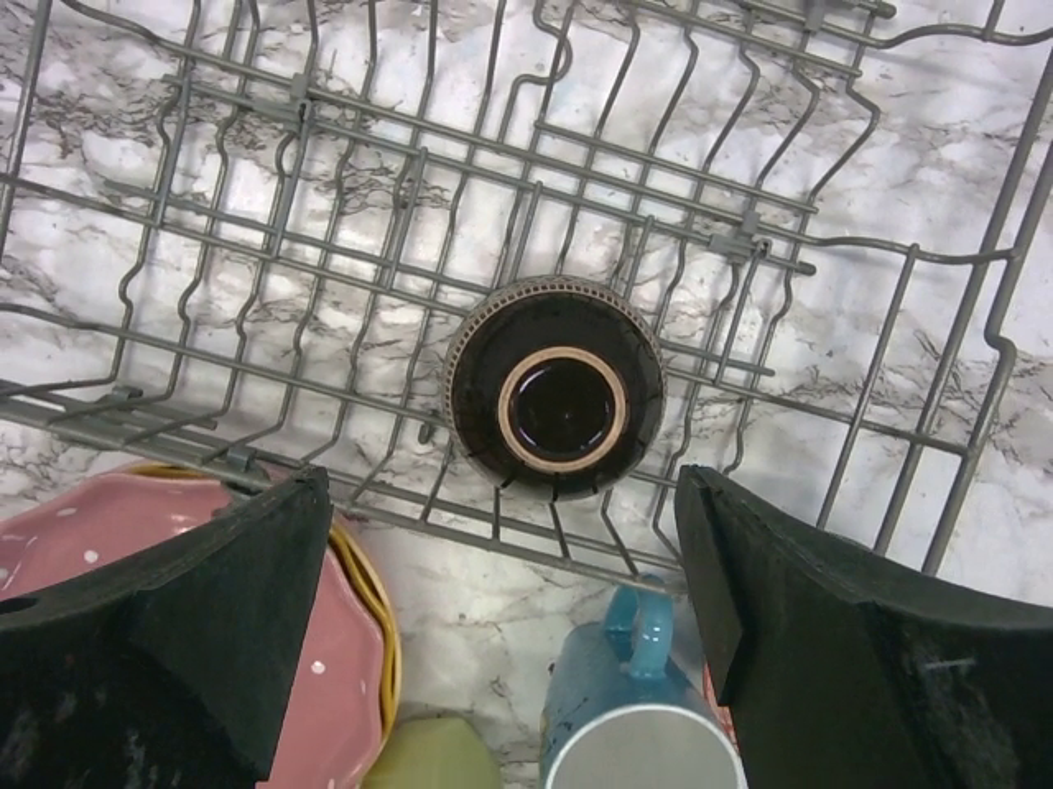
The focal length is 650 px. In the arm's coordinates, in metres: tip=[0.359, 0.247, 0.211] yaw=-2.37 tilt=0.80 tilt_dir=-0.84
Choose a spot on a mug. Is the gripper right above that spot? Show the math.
Mug: at (627, 724)
Going straight down, the gripper lands at: (508, 424)
Gap right in the picture ≈ 0.045 m
Gap up in the picture ≈ -0.120 m
Picture right, in the arm's axes = (cos(yaw), sin(yaw)) = (cos(-2.37), sin(-2.37)) = (-0.717, -0.697)
Picture up, in the arm's axes = (-sin(yaw), cos(yaw)) = (0.697, -0.717)
Move = gap right × picture right + gap up × picture up = 0.045 × (-0.717, -0.697) + (-0.120) × (0.697, -0.717) = (-0.116, 0.055) m
Target = tip + move = (0.359, 0.247) + (-0.116, 0.055) = (0.243, 0.302) m
Length of the move = √((-0.116)² + 0.055²) = 0.128 m
Lined up (within 0.02 m)? 0.128 ≥ 0.02, so no
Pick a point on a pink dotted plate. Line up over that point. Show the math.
Pink dotted plate: at (119, 513)
Going straight down, the gripper lands at: (508, 424)
Gap right in the picture ≈ -0.177 m
Gap up in the picture ≈ -0.040 m
Picture right, in the arm's axes = (cos(yaw), sin(yaw)) = (cos(-2.37), sin(-2.37)) = (-0.717, -0.697)
Picture up, in the arm's axes = (-sin(yaw), cos(yaw)) = (0.697, -0.717)
Move = gap right × picture right + gap up × picture up = -0.177 × (-0.717, -0.697) + (-0.040) × (0.697, -0.717) = (0.099, 0.152) m
Target = tip + move = (0.359, 0.247) + (0.099, 0.152) = (0.458, 0.399) m
Length of the move = √(0.099² + 0.152²) = 0.181 m
Lined up before the move (within 0.02 m)? 0.181 ≥ 0.02, so no
